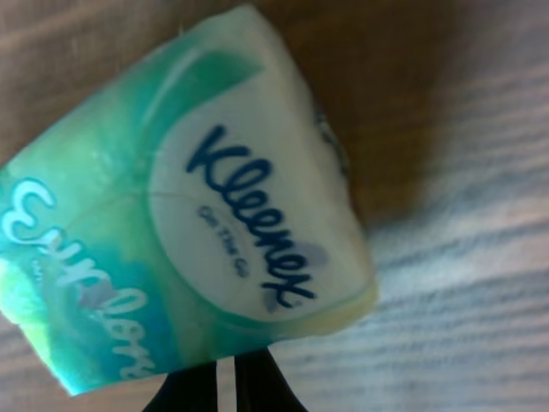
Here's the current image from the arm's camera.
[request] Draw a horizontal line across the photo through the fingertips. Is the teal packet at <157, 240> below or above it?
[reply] above
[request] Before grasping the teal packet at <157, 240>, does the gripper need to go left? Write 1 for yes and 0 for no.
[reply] 1
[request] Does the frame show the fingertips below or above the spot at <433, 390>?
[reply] above
